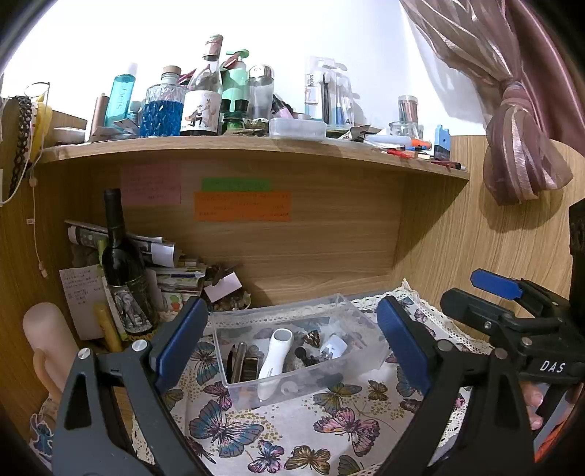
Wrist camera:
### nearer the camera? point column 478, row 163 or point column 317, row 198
point column 478, row 163

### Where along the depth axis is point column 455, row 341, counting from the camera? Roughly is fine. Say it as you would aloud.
thirty-five centimetres

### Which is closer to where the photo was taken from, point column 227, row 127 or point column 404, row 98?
point column 227, row 127

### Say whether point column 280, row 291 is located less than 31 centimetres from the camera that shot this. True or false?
false

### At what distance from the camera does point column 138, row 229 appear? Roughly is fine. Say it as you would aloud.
forty-one centimetres

